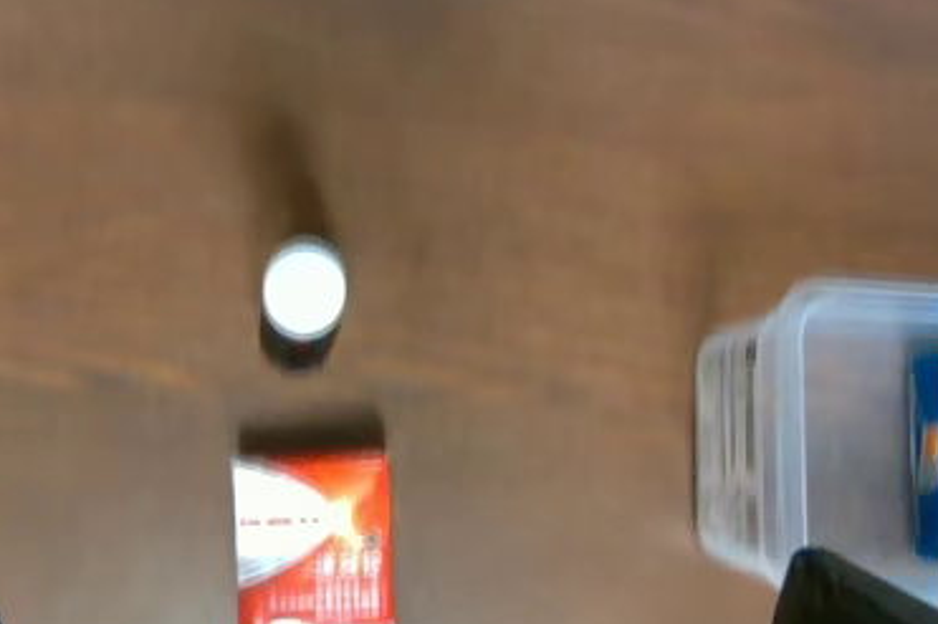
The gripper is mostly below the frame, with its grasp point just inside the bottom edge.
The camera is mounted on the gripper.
* **gripper lateral delta to the red packet:** 1.0 inches left.
* **sideways offset of the container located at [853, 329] from fingertips:** 10.0 inches right.
* **lateral correction for the white cap:** 0.9 inches left.
* **the white cap offset from fingertips along pointing direction:** 7.6 inches.
